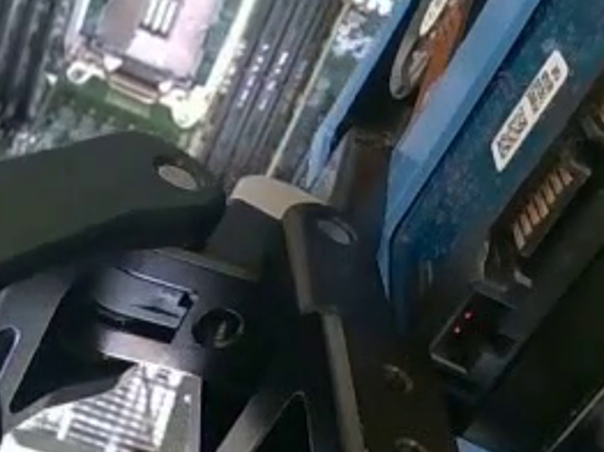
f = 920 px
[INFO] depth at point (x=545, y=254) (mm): 103
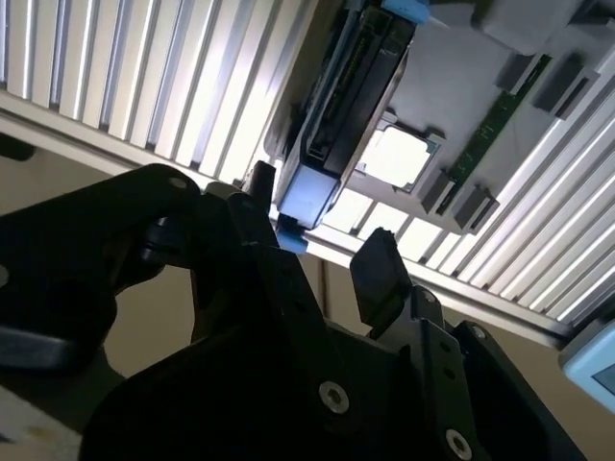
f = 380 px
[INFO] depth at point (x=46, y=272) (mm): 65
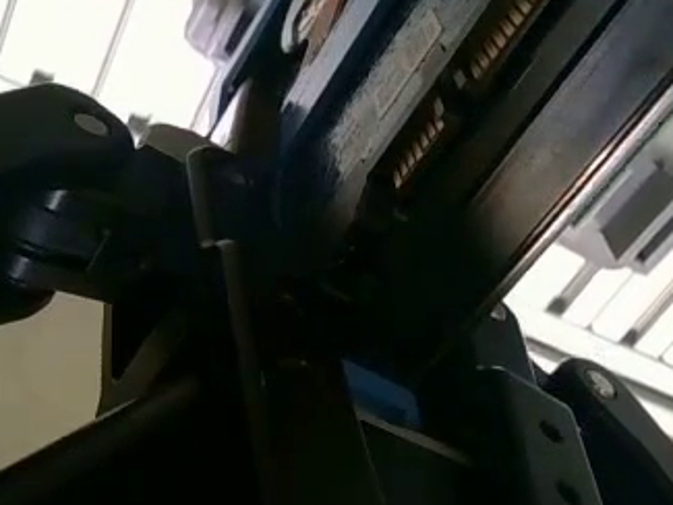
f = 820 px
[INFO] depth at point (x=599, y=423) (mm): 115
